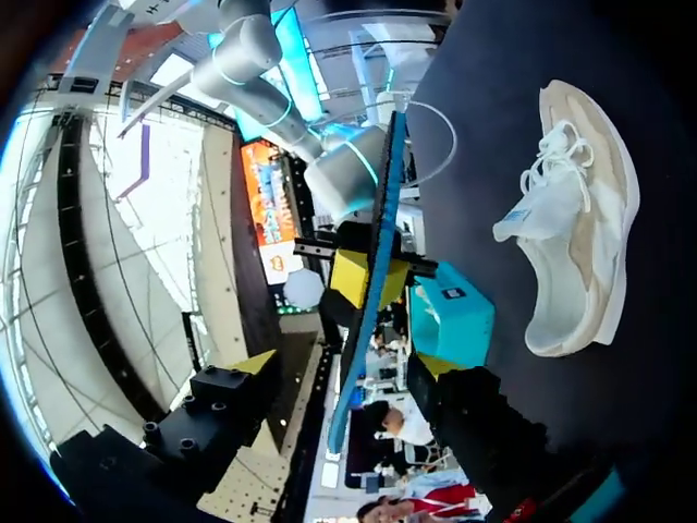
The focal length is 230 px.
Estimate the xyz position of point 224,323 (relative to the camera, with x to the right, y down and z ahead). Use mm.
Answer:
(-3136, 1452, 5265)

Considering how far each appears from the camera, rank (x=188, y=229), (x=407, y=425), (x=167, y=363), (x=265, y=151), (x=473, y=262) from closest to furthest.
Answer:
(x=473, y=262), (x=407, y=425), (x=167, y=363), (x=188, y=229), (x=265, y=151)

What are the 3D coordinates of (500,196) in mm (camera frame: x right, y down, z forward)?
(296, -135, 355)

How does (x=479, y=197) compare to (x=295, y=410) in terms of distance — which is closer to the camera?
(x=479, y=197)

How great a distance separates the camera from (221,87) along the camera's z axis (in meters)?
0.296

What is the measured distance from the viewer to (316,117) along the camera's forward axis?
1.440 m

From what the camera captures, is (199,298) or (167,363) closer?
(167,363)

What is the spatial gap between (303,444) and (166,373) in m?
4.333

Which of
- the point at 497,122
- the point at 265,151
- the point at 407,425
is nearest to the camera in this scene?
the point at 497,122

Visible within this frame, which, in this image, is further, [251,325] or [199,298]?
[251,325]

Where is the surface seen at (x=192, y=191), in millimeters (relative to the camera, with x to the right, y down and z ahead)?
(-3711, -1827, 4446)

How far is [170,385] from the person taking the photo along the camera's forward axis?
10.941 ft

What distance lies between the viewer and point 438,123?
0.549 meters

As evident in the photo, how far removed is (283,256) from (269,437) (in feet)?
17.629

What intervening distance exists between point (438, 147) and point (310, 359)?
846.9 centimetres

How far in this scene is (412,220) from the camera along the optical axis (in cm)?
259.3

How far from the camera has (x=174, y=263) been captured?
4.163 m

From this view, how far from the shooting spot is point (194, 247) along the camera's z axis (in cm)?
473.8

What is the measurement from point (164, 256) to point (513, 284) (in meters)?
5.522

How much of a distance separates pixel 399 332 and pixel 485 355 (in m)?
2.060

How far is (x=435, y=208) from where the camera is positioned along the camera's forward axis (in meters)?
0.799

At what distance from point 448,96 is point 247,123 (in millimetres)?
1481

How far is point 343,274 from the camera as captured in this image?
135 millimetres
